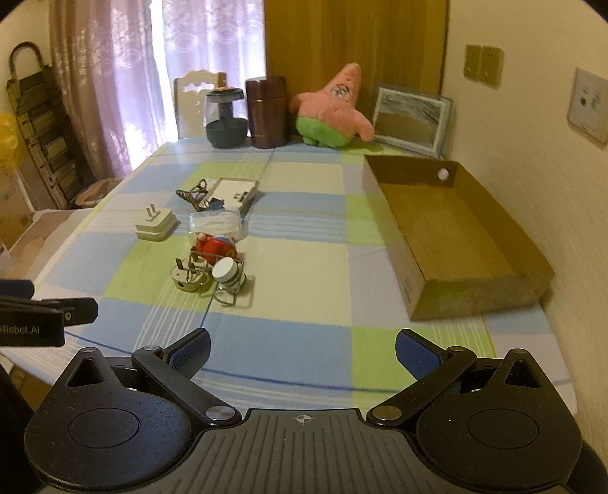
Depth check: which is nearer the camera, pixel [529, 263] or the open brown cardboard box @ [448, 243]?
A) the open brown cardboard box @ [448, 243]
B) pixel [529, 263]
Answer:
B) pixel [529, 263]
Depth to pixel [128, 192], please.
A) 295 mm
B) 564 mm
C) 154 mm
Answer:
B) 564 mm
Give me the range from the camera to pixel [187, 159].
A) 677 mm
B) 150 mm
C) 319 mm
D) 1436 mm
Answer:
A) 677 mm
What is the depth value of pixel [318, 84]?
A) 1403 mm
B) 675 mm
C) 325 mm
D) 156 mm
Answer:
B) 675 mm
What is the distance between the camera and pixel [314, 365]?
A) 273 mm
B) 175 mm
Answer:
A) 273 mm
How much distance separates the camera from pixel [333, 339]?
A) 295 mm
B) 203 mm
Answer:
A) 295 mm
